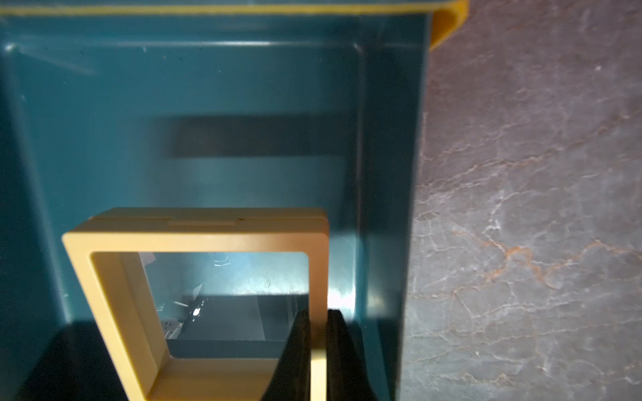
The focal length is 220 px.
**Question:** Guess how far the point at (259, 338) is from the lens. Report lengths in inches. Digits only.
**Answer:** 5.5

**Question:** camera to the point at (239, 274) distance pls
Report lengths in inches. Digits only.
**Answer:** 5.2

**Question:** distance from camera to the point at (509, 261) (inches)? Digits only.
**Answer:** 5.4

